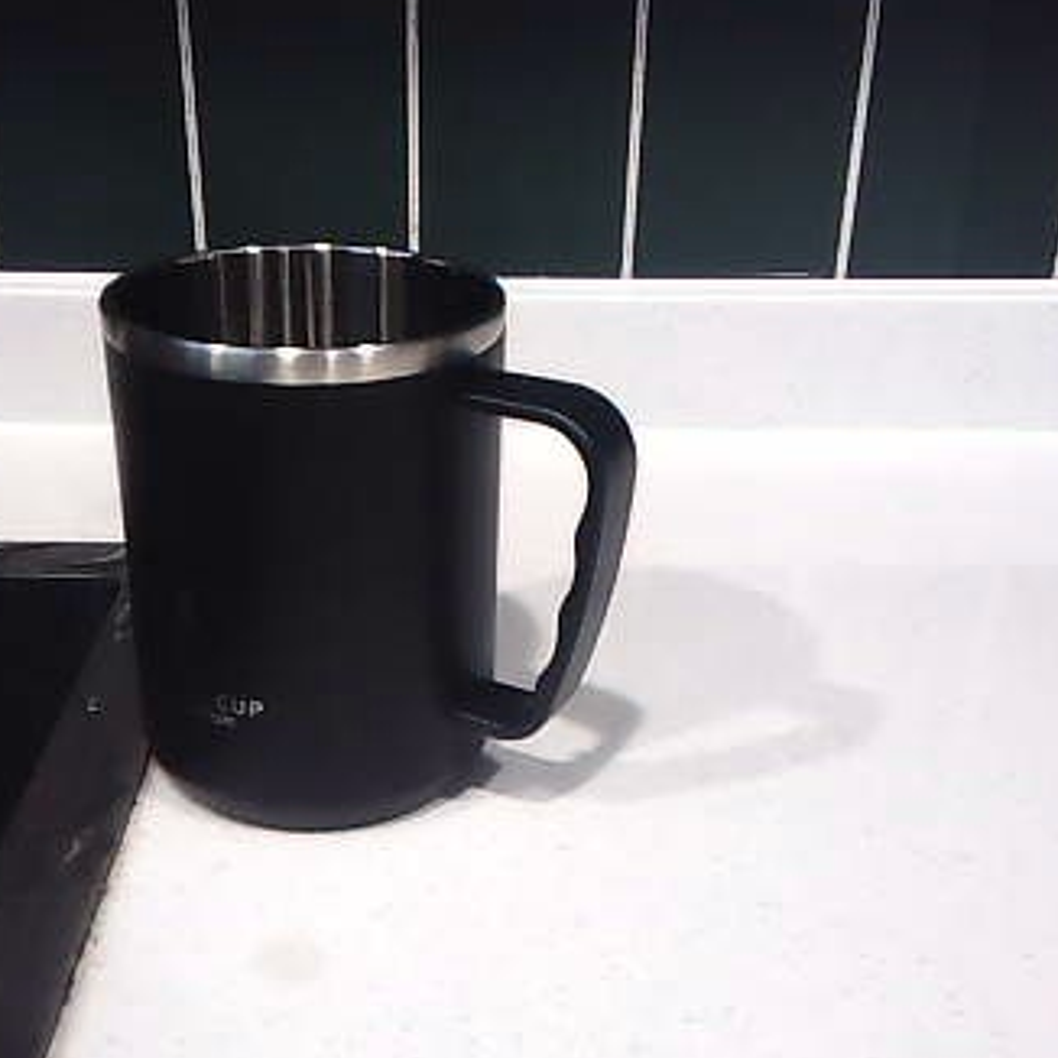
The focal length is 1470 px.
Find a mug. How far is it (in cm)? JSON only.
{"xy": [306, 397], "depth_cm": 27.4}
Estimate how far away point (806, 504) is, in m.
0.493
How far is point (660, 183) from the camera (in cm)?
52.2
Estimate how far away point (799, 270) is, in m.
0.535
